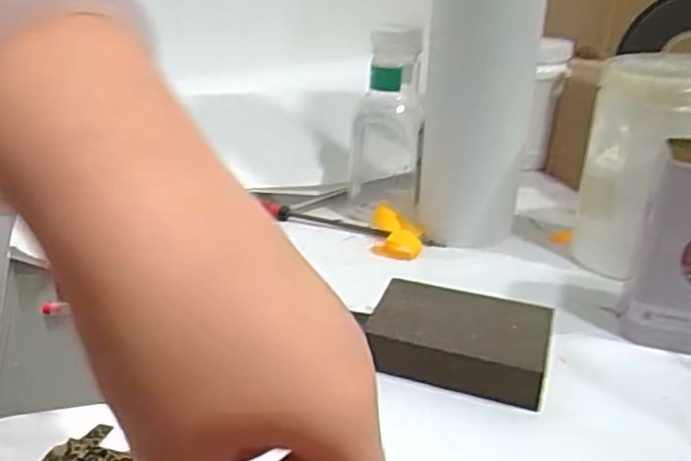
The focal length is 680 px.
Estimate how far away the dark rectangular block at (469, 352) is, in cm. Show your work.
Opposite edges: (362, 321), (547, 360)
Real span: about 11.1 cm
Span in pixels = sqrt((547 - 362)^2 + (360 - 321)^2) = 189 px
Depth = focal length * real span / span in pixels = 680 * 11.1 / 189 = 39.9 cm
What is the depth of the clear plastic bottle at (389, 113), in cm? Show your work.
Opposite edges: (391, 27), (382, 179)
Real span: about 13.0 cm
Span in pixels = sqrt((391 - 382)^2 + (179 - 27)^2) = 152 px
Depth = focal length * real span / span in pixels = 680 * 13.0 / 152 = 58.2 cm
